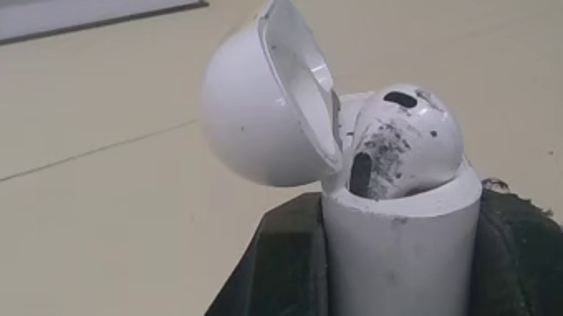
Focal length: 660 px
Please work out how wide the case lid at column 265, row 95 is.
About 1.6 centimetres, judging by the image.
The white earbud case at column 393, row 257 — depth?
Maybe 7.5 centimetres.
